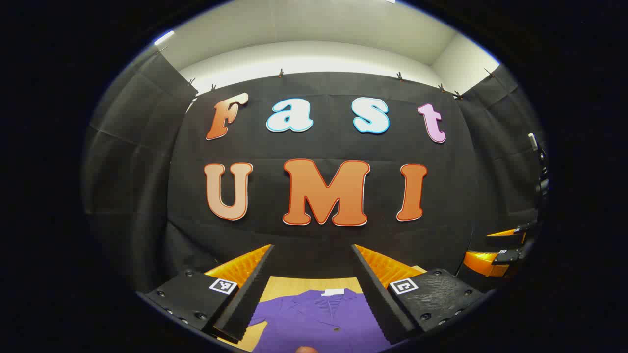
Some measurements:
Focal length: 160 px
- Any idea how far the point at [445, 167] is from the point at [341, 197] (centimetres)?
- 69.8 cm.
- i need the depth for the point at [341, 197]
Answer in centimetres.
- 67.7 cm.
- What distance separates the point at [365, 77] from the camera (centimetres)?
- 74.2 cm.
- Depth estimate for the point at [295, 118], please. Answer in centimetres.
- 74.6 cm.
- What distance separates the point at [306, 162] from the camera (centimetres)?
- 68.5 cm.
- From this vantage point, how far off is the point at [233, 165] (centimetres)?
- 71.9 cm.
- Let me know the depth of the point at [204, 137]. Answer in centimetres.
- 77.0 cm.
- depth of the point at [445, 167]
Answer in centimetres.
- 69.9 cm.
